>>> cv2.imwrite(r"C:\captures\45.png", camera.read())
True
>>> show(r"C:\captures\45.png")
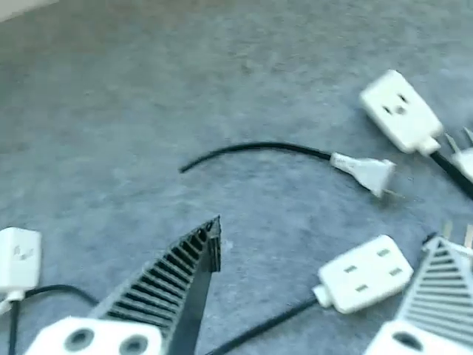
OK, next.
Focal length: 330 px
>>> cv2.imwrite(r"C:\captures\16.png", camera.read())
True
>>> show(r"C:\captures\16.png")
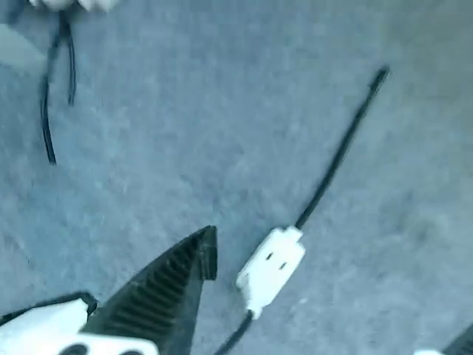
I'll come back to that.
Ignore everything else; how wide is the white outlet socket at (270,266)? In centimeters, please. 3.0 centimetres
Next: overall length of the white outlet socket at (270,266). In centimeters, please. 6.6 centimetres
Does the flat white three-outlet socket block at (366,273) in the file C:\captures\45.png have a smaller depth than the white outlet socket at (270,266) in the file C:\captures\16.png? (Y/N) Y
